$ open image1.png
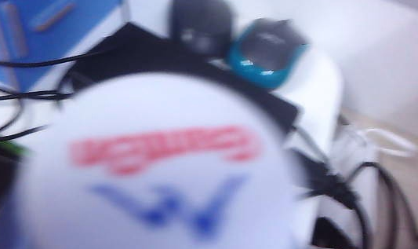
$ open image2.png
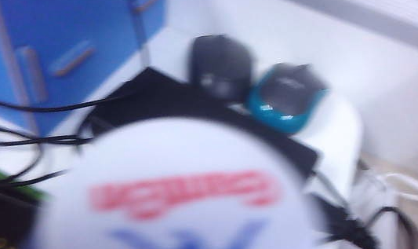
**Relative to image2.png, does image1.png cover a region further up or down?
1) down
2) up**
1

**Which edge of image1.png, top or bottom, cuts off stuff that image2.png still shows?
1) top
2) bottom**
1

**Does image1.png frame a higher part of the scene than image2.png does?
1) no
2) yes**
1

